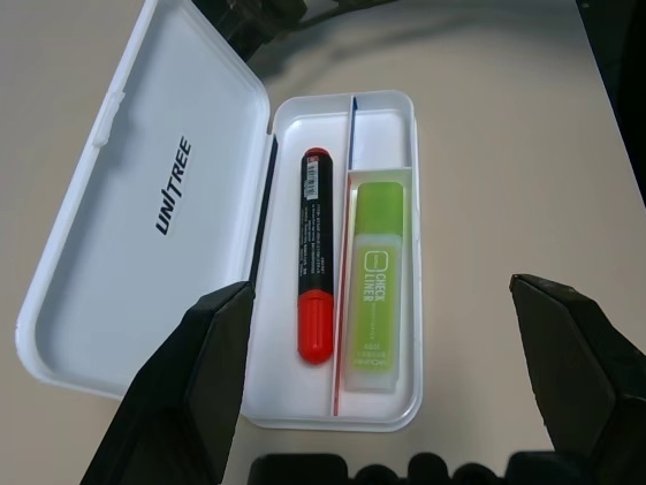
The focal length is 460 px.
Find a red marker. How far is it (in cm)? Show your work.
Position in the image: (316, 304)
Edges: (299, 255), (332, 255)
Size in the image = 332 - 299 = 33 px
Physical size ≈ 1.6 cm
Depth = focal length · physical size / size in the image = 460 · 1.6 / 33 = 22.3 cm
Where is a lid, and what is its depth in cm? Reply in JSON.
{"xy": [154, 230], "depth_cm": 18.9}
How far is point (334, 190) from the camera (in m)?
0.256
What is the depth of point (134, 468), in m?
0.070
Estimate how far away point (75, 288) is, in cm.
15.6
